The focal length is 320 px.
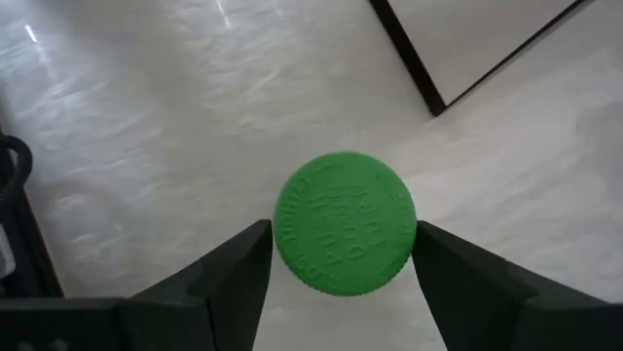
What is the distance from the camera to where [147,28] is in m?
0.20

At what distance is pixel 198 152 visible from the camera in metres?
0.20

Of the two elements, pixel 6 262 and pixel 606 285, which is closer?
pixel 6 262

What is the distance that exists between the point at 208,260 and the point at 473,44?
217 mm

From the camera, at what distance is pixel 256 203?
0.19 m

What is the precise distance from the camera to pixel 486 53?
0.684 ft

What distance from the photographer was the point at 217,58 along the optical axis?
20.2 centimetres

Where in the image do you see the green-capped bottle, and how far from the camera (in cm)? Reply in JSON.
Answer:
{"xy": [347, 235], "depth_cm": 9.6}

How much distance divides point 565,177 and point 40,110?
336mm

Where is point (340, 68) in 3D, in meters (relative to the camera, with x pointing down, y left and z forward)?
(-0.071, -0.017, 0.204)

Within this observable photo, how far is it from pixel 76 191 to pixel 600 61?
1.145 feet

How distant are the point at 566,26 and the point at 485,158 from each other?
0.360 feet

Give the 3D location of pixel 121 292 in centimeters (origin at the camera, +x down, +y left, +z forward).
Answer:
(6.8, 11.5, 18.5)

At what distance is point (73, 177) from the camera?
19.1cm

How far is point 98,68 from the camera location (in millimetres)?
199

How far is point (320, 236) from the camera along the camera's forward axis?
96 millimetres

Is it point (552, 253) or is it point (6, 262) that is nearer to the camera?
point (6, 262)
